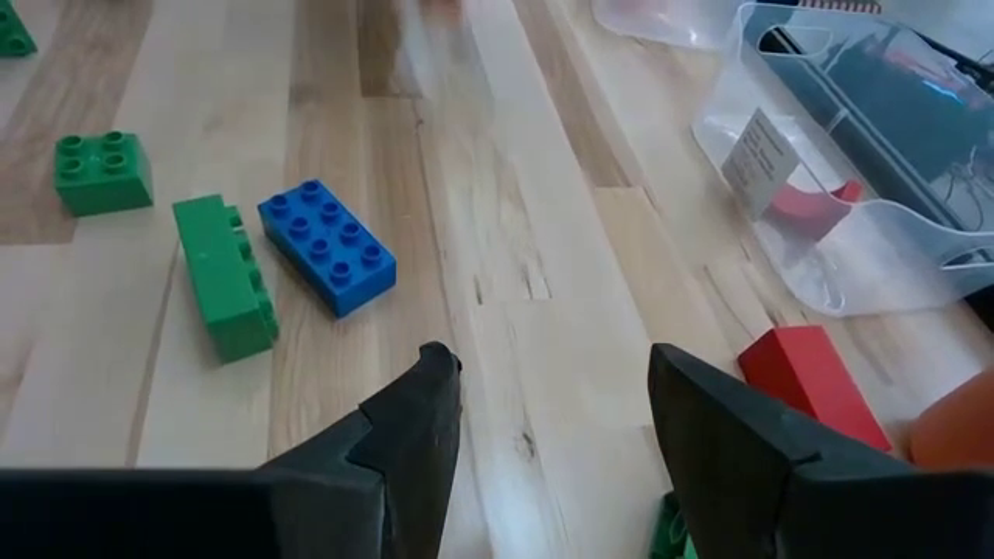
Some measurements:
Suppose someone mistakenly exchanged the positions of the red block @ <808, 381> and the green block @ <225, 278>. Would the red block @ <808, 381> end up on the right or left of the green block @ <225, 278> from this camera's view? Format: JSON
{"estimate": "left"}
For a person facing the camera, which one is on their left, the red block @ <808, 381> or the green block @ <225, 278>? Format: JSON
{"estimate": "the red block"}
